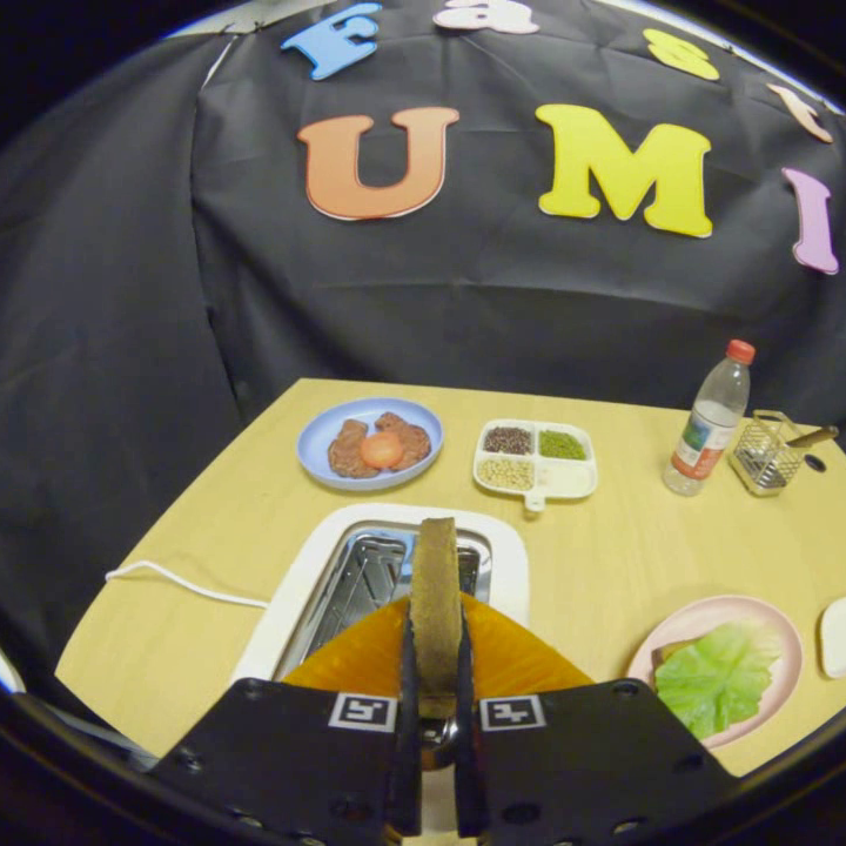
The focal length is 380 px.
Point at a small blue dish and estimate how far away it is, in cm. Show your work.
Pixel: (364, 409)
Edges: (297, 444), (442, 444)
Span in pixels = 442 − 297 = 145 px
True span ≈ 20.3 cm
Depth = focal length × true span / span in pixels = 380 × 20.3 / 145 = 53.2 cm
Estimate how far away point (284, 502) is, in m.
0.417
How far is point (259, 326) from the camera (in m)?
0.715
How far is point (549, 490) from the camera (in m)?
0.430
